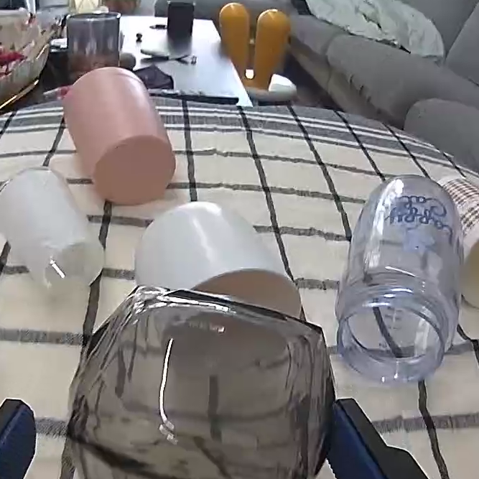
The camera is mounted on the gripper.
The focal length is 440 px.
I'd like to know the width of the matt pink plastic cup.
6.4 cm
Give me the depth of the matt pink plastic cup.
28.3 cm
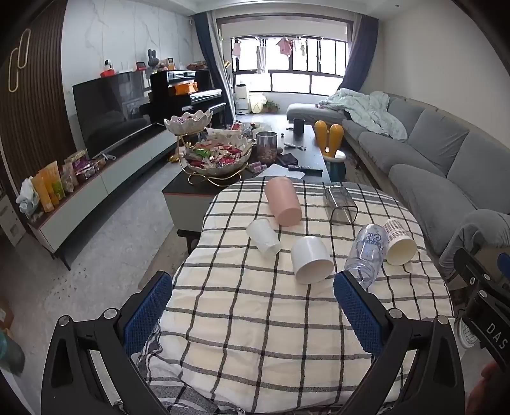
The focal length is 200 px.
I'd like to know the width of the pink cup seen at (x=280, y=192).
6.7 cm
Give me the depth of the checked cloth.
25.3 cm
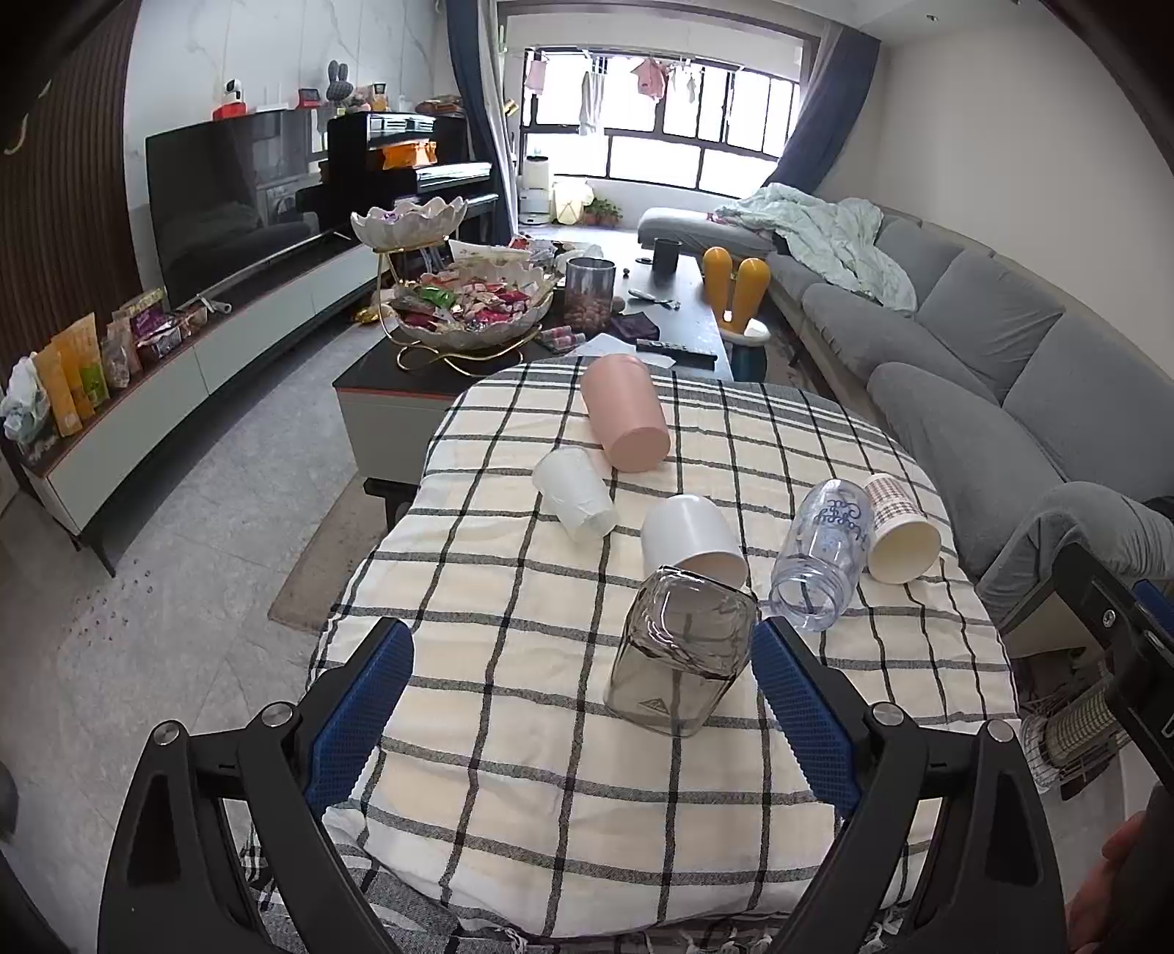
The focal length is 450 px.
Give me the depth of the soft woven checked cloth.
20.4 cm
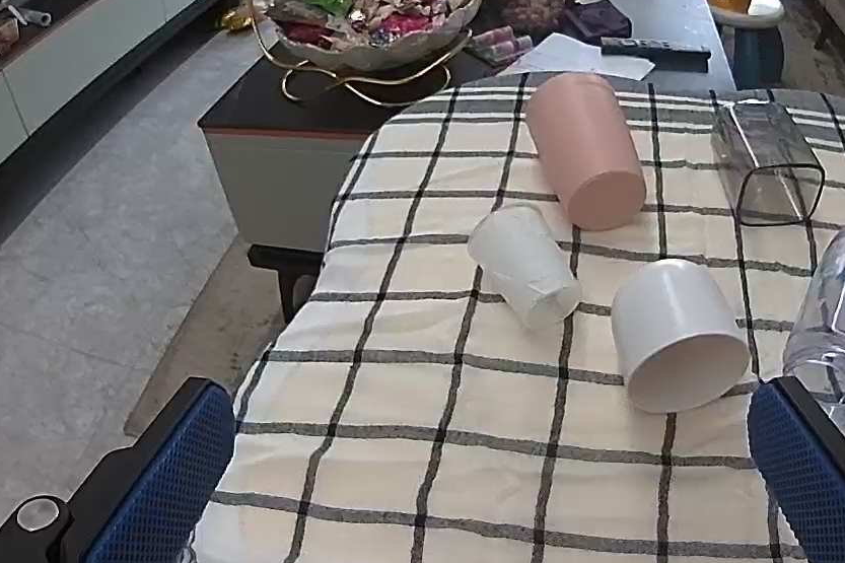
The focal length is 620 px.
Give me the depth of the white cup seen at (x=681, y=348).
29.0 cm
